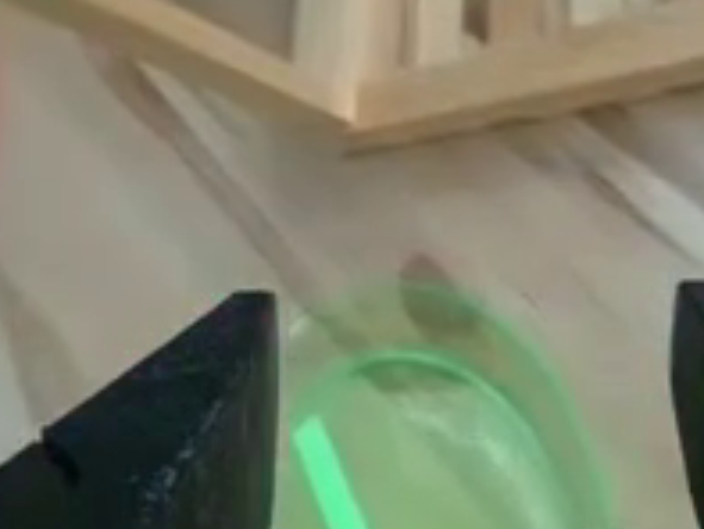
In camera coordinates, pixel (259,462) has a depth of 96 millimeters.
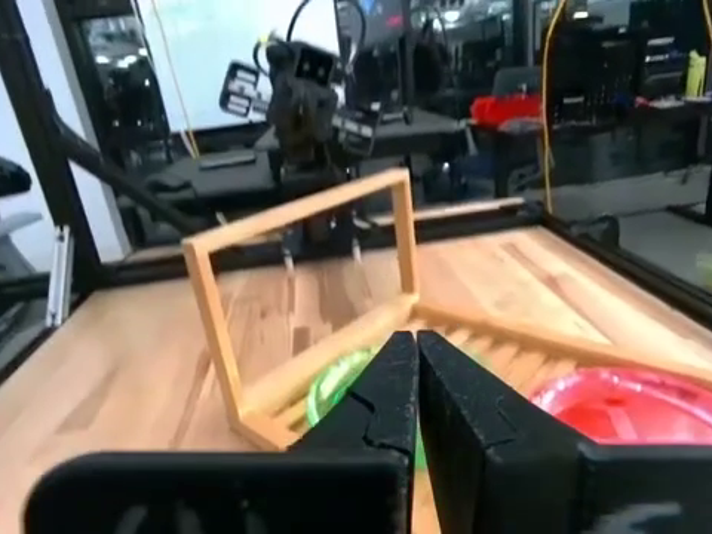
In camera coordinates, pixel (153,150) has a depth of 3559 millimeters.
